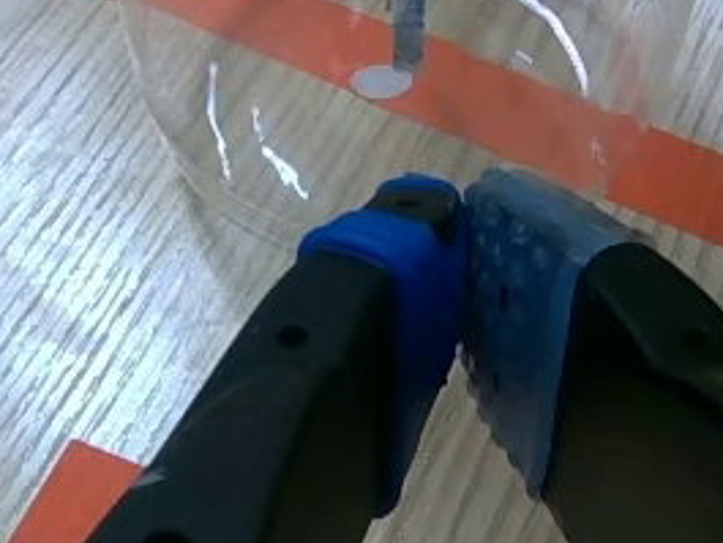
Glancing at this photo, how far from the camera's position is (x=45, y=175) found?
0.198m

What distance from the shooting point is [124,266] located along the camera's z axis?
19.0cm

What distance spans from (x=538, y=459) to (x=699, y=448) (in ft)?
0.101

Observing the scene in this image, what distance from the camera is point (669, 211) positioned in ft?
0.636

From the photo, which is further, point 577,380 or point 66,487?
point 66,487

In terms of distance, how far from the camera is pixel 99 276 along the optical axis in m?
0.189

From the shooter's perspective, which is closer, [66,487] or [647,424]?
[647,424]

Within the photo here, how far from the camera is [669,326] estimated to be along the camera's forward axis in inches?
3.64

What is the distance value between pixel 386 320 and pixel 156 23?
132 millimetres

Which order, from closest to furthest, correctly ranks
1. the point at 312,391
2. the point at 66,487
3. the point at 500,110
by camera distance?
1. the point at 312,391
2. the point at 66,487
3. the point at 500,110

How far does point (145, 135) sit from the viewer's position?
0.203 m

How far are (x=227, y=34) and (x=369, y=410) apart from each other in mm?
130

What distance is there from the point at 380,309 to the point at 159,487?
3.2 cm

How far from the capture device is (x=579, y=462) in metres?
0.106

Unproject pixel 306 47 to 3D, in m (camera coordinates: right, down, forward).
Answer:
(-0.011, -0.044, 0.210)

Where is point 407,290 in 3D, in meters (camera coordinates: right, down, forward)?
(0.005, 0.002, 0.107)

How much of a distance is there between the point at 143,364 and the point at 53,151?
0.048 meters

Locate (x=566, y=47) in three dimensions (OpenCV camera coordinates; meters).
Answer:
(0.041, -0.045, 0.212)

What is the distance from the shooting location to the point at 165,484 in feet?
0.246

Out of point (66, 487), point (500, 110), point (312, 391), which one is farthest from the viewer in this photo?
point (500, 110)

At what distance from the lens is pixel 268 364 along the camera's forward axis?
0.088 meters

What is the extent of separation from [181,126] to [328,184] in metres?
0.031

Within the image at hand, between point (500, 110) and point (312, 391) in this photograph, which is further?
point (500, 110)
